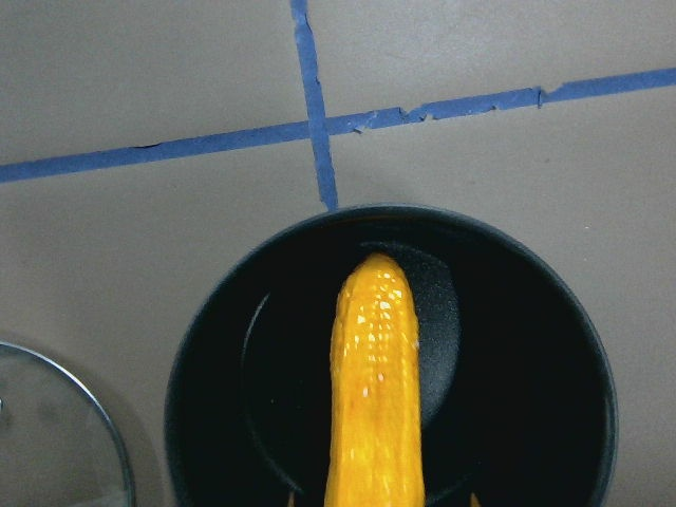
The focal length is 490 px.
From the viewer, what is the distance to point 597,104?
0.276 meters

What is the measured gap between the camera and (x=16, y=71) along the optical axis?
27.6cm

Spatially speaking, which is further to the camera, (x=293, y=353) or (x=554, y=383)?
(x=293, y=353)

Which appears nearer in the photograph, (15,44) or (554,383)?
(554,383)

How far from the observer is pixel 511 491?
0.814ft

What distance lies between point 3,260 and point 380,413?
0.232 metres

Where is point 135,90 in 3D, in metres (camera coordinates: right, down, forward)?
(-0.115, -0.091, 0.276)

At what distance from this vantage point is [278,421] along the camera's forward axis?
0.275m

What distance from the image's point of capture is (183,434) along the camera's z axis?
217mm

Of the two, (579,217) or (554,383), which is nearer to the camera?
(554,383)

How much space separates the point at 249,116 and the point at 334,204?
0.069 metres

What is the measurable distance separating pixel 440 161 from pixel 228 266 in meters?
0.134

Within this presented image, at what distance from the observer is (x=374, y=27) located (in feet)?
0.903

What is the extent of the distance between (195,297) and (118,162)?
88mm

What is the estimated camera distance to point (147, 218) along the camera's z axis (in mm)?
277

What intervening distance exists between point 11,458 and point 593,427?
30.7cm

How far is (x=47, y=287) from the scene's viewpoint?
0.277m

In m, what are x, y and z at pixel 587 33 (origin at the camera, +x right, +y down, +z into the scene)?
(0.140, -0.124, 0.275)

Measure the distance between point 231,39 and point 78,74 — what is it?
0.292 ft

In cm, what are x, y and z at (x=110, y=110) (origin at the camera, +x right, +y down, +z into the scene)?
(-12.9, -8.0, 27.6)

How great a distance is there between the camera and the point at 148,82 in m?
0.276
